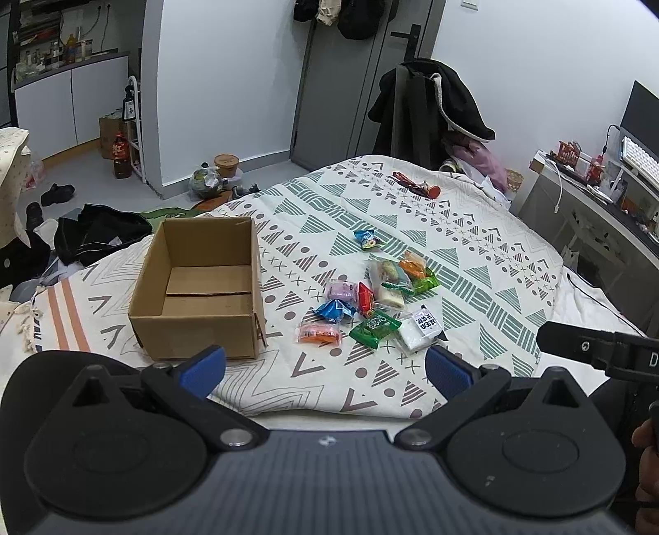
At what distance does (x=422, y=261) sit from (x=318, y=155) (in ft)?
4.860

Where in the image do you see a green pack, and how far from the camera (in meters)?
[374,328], 0.404 meters

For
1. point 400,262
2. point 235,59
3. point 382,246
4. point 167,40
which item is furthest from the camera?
point 235,59

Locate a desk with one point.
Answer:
(597,197)

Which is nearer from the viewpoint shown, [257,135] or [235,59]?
[235,59]

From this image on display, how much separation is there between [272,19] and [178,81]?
0.606m

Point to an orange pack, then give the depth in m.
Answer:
(319, 333), 0.408 m

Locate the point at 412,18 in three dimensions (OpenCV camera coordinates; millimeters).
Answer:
(407, -1208, 1025)

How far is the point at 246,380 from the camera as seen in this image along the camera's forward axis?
34.6cm

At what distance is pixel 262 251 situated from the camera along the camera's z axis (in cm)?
54.9

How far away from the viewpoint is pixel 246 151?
1.663 m

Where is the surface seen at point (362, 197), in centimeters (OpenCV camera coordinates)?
(9.1, -19.3, 75.0)

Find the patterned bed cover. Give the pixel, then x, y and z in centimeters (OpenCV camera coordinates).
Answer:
(473, 255), at (33.1, -4.2, 63.3)

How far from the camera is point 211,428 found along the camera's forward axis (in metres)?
0.061

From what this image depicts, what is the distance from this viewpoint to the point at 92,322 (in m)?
0.360

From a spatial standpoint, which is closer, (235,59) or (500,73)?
(500,73)

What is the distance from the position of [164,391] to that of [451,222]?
77.3 centimetres

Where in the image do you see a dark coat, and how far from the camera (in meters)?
(428,110), 0.887 meters

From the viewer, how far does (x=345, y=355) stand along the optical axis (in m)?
0.401

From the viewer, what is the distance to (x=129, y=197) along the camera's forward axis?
4.485ft

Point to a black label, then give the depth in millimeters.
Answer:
[419,329], 422 millimeters

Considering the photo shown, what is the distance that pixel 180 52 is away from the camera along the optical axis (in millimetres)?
980

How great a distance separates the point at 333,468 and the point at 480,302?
0.552 m
